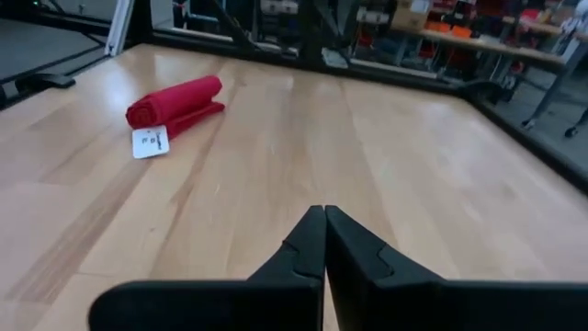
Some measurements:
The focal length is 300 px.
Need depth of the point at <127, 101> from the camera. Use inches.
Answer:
14.4
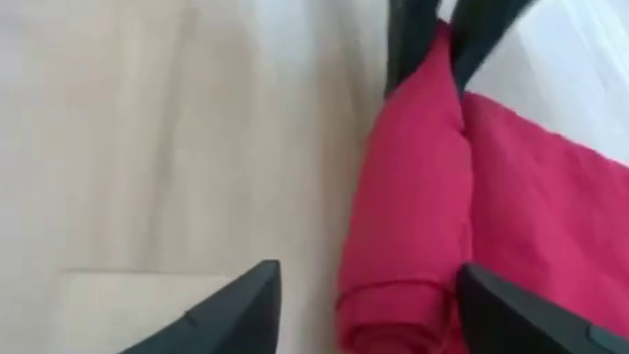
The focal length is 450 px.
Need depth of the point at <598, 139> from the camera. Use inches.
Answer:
8.2
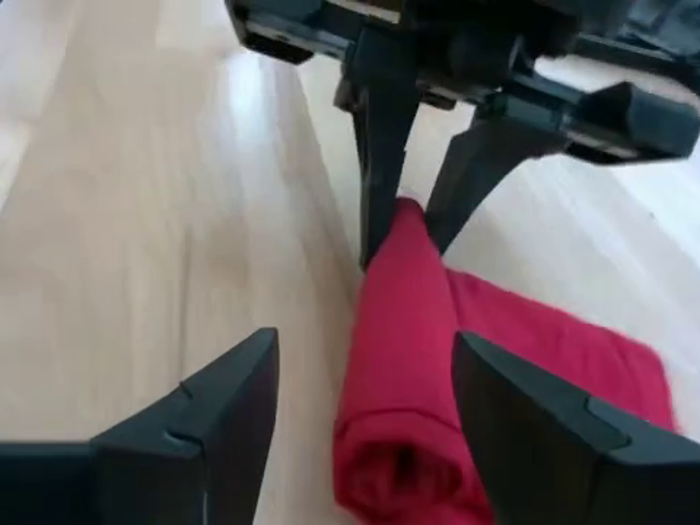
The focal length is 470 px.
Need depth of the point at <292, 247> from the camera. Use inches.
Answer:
8.2
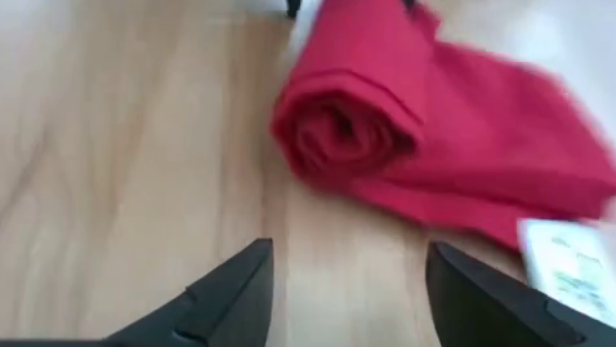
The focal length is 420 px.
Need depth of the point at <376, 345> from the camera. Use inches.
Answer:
4.4
